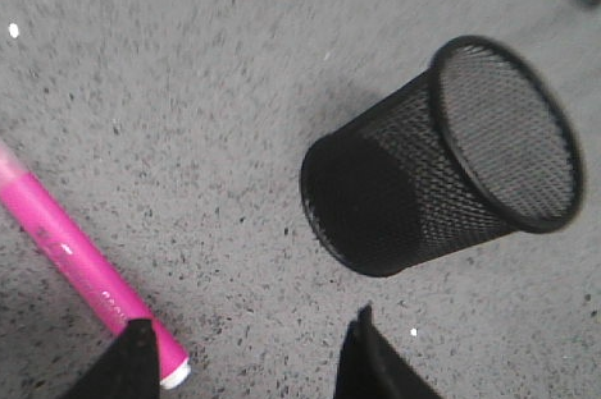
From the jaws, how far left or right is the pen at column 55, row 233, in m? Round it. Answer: 0.07 m left.
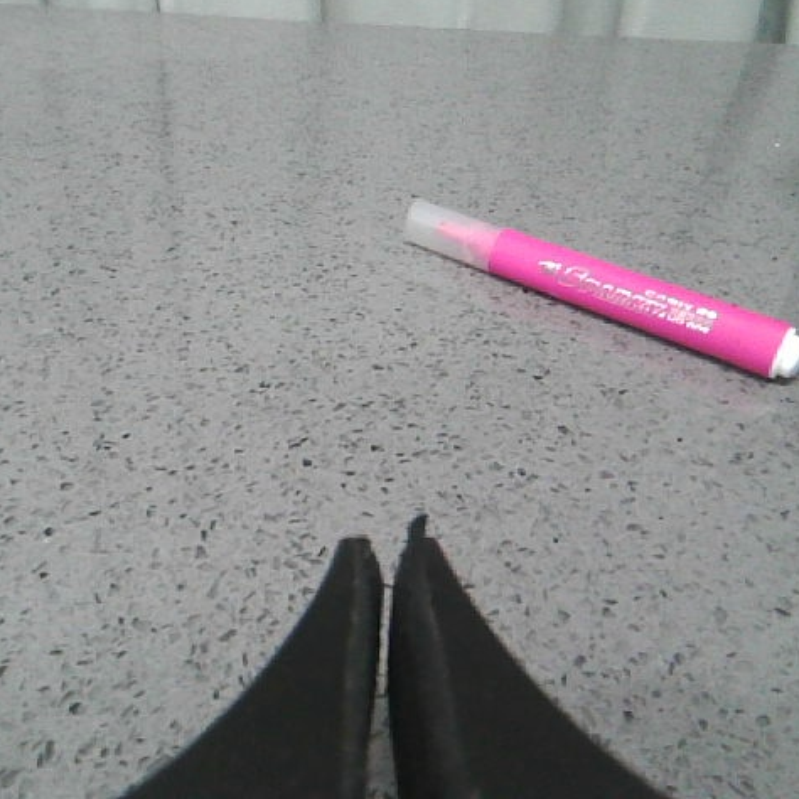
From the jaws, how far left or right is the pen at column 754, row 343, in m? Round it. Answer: 0.10 m right.
